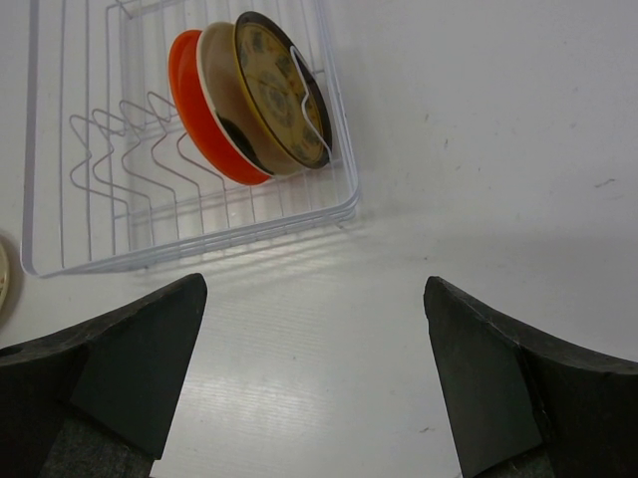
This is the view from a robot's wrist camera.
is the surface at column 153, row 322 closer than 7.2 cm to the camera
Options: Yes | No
No
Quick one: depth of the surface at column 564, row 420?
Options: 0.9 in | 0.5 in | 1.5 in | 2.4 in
2.4 in
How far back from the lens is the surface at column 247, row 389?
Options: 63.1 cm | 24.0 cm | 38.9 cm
38.9 cm
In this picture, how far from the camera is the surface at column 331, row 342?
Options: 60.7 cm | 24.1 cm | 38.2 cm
38.2 cm
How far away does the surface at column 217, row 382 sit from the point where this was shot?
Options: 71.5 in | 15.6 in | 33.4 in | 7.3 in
15.6 in
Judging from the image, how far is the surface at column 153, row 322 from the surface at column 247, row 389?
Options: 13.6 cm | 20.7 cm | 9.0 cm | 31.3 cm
31.3 cm
